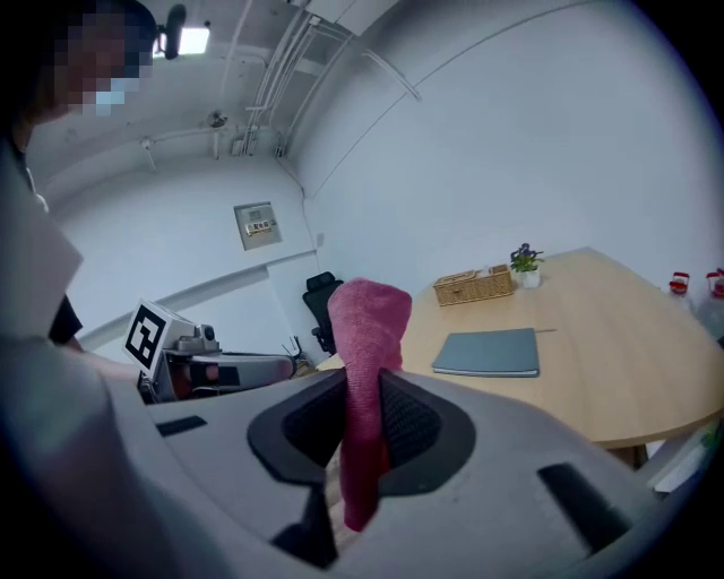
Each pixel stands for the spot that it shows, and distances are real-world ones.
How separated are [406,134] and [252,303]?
2.29 metres

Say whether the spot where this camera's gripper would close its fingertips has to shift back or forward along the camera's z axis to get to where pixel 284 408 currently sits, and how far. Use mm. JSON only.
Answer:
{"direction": "back", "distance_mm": 53}

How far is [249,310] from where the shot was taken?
1770 mm

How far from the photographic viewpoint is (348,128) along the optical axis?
1337 millimetres

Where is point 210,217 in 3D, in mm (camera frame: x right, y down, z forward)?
(-1794, -797, 1525)

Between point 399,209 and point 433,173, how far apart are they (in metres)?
0.40

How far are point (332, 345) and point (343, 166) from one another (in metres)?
1.94

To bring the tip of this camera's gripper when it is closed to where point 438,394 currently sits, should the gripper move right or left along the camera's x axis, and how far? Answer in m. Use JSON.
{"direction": "right", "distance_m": 0.040}

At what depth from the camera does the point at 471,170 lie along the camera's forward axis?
84.1 centimetres

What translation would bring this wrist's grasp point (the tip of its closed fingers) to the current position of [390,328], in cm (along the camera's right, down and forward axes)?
(2.6, -2.3, 0.9)

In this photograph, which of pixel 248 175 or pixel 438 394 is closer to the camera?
pixel 438 394

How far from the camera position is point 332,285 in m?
2.20

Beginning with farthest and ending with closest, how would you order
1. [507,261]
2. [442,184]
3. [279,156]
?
[279,156]
[442,184]
[507,261]

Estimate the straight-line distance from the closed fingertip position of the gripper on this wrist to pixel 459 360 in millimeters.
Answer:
332

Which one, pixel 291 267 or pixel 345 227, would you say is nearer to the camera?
pixel 345 227

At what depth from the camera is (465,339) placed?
1.283 feet

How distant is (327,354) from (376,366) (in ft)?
7.73

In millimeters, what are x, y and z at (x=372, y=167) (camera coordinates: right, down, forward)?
(87, -1065, 1361)

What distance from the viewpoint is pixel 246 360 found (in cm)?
13.2

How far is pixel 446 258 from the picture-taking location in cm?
119.0

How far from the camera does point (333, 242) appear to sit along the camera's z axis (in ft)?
7.07

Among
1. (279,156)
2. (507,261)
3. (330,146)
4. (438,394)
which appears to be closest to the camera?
(438,394)

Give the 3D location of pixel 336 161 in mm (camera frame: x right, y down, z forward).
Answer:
(-295, -1376, 1626)

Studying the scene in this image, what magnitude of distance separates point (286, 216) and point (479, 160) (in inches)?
90.12

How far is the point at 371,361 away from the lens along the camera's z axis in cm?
9.8

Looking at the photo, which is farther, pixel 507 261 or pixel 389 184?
pixel 389 184

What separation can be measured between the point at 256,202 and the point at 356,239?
1483 millimetres
